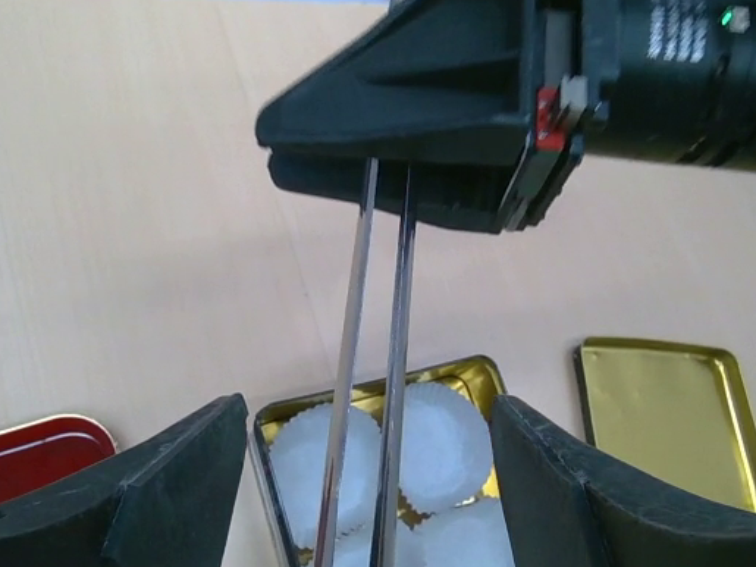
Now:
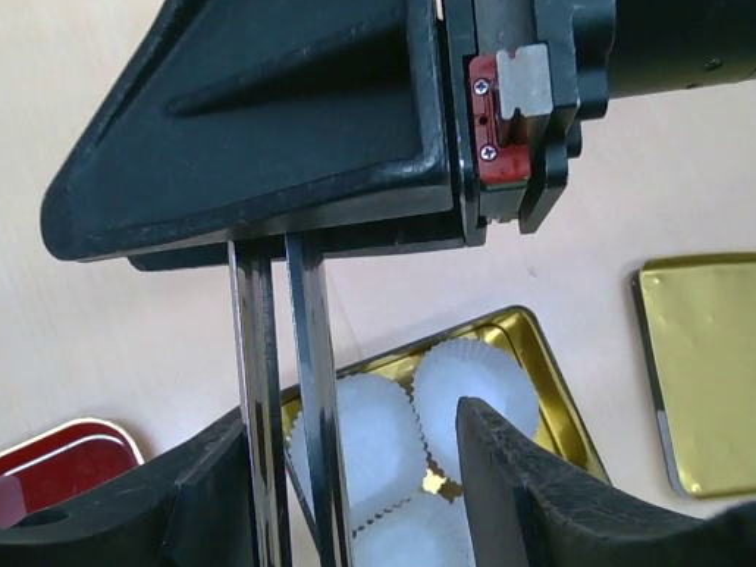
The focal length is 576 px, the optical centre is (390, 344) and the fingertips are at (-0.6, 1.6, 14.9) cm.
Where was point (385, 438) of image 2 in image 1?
[352, 466]
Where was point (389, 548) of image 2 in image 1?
out of view
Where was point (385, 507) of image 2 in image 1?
[343, 530]
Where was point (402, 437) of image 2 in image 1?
[368, 467]
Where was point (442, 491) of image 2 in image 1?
[403, 518]
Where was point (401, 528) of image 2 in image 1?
[362, 551]
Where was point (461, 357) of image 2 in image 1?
[427, 401]
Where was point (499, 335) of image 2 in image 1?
[460, 387]
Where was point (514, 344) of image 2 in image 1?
[473, 396]
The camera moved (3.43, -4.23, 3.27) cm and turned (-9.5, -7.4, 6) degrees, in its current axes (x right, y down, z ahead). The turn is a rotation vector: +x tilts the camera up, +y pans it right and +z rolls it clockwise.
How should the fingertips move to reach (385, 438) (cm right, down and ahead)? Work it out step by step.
Match in image 1: (352, 466)
Lens distortion: small
Without the rotation = (352, 466) rotated by (9.5, 7.4, -6) degrees = (434, 368)
Shift in y = 368 - 438 = -70 px
Pixels from centre = 368 - 344 = 24 px
Depth = (focal length * move down - pixels from centre * move ahead) / shift = (576 * (-4.23) - 24 * 3.27) / (-70) = (-2436.48 - 78.48) / (-70) = -2514.96 / (-70) = 35.9 cm
Right of the camera = (x - centre x) * depth / focal length = (385 - 390) * 35.9 / 576 = -0.3 cm
Down from the camera = (y - centre y) * depth / focal length = (438 - 344) * 35.9 / 576 = 5.9 cm
Offset = (right, down, depth) - fingertips = (-0.3, 5.9, 35.9) - (-0.6, 1.6, 14.9) = (0.3, 4.3, 21.0) cm
Would closing now pinch that exact spot? no
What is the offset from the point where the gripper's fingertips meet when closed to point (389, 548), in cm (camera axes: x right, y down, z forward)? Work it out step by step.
Match in image 1: out of view, so can't triangulate
Estimated depth ≈ 33.9 cm
Right of the camera = (x - centre x) * depth / focal length = (389 - 390) * 33.9 / 576 = -0.1 cm
Down from the camera = (y - centre y) * depth / focal length = (548 - 344) * 33.9 / 576 = 12.0 cm
Offset = (right, down, depth) - fingertips = (-0.1, 12.0, 33.9) - (-0.6, 1.6, 14.9) = (0.5, 10.4, 19.0) cm
Would closing now pinch that exact spot? no
